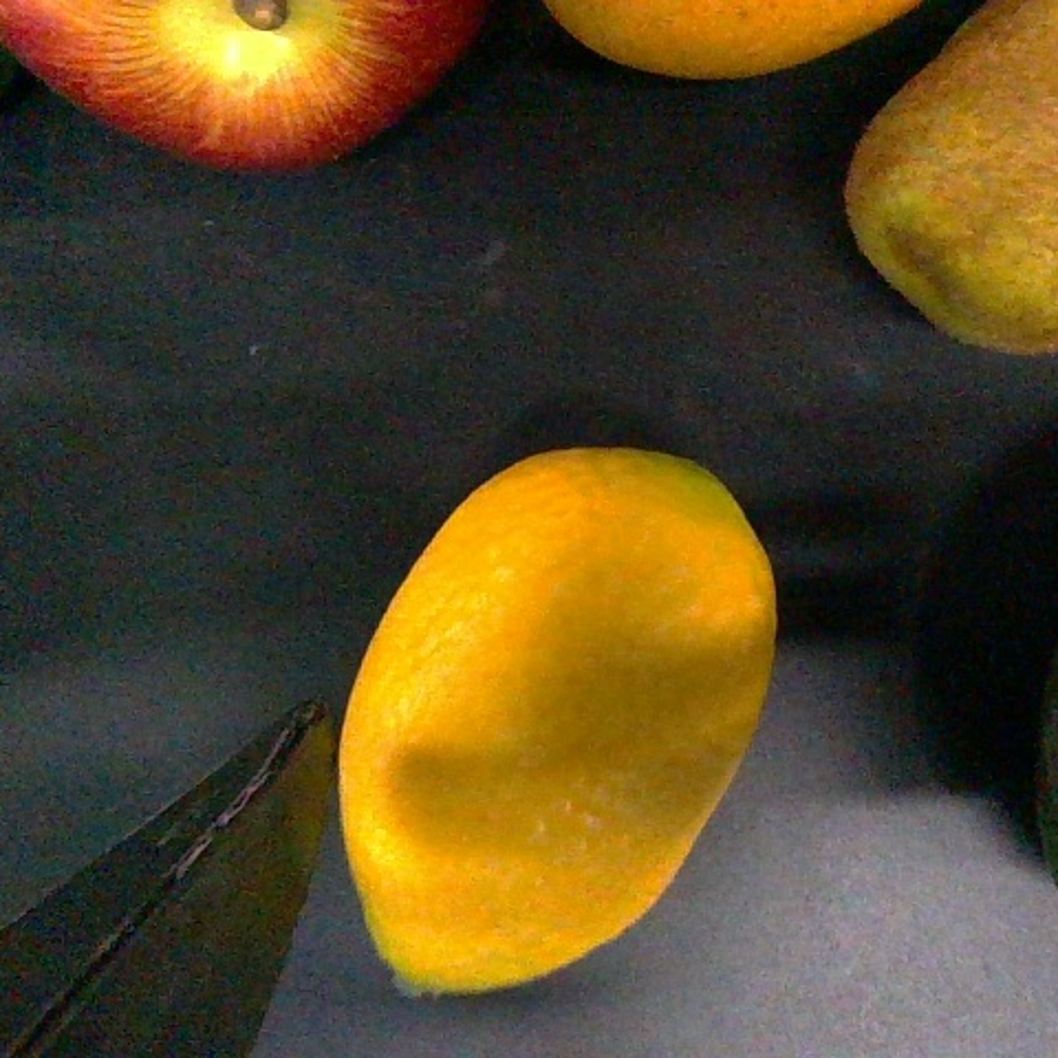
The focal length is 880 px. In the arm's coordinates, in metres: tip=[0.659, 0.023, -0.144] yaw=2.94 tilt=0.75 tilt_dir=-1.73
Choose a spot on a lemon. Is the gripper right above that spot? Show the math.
Lemon: at (554, 704)
Going straight down, the gripper lands at: (674, 737)
Error right in the picture ~ -0.015 m
Error up in the picture ~ 0.004 m
Picture right, in the arm's axes = (cos(yaw), sin(yaw)) = (cos(2.94), sin(2.94)) = (-0.980, 0.200)
Picture up, in the arm's axes = (-sin(yaw), cos(yaw)) = (-0.200, -0.980)
Move = error right * picture right + error up * picture up = -0.015 * (-0.980, 0.200) + 0.004 * (-0.200, -0.980) = (0.014, -0.007) m
Target = tip + move = (0.659, 0.023) + (0.014, -0.007) = (0.673, 0.016) m
Distance to move = sqrt(0.014**2 + (-0.007)**2) = 0.016 m
Lined up (within 0.02 m)? 0.016 < 0.02, so yes
